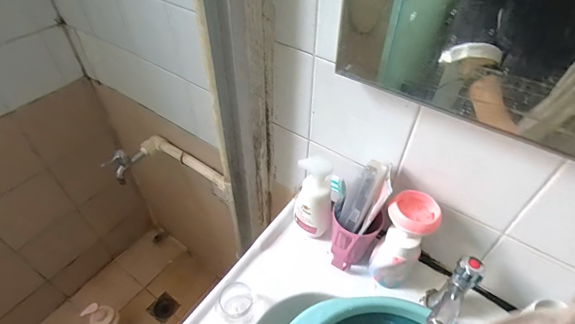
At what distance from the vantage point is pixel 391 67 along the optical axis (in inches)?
15.06

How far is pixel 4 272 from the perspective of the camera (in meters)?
1.019

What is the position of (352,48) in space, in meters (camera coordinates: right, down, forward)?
(0.074, -0.129, 0.388)

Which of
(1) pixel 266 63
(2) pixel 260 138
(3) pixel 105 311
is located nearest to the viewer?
(1) pixel 266 63

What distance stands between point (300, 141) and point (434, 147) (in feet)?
0.747

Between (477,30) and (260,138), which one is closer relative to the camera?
(260,138)

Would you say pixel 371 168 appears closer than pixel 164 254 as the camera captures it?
Yes

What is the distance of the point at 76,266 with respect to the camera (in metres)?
1.271

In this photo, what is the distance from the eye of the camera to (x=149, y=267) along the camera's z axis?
4.718ft

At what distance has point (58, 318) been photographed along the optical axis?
4.119ft

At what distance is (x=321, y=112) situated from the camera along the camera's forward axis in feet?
1.728

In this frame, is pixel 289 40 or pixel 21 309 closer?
pixel 289 40

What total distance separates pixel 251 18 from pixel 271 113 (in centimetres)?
18.4

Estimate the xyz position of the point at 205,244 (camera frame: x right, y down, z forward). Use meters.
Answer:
(-0.367, 0.367, 1.521)

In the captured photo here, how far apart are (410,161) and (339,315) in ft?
0.787

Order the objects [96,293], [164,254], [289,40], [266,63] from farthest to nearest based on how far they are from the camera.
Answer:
1. [164,254]
2. [96,293]
3. [266,63]
4. [289,40]

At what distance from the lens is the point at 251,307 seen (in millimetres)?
511

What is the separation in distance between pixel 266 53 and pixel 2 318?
1.226 metres

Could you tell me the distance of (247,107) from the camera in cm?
56.2

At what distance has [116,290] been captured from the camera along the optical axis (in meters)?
1.365

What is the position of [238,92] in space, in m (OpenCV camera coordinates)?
(-0.077, -0.109, 0.533)

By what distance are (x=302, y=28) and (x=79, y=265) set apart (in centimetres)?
128.7

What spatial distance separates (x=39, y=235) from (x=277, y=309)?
3.139 feet
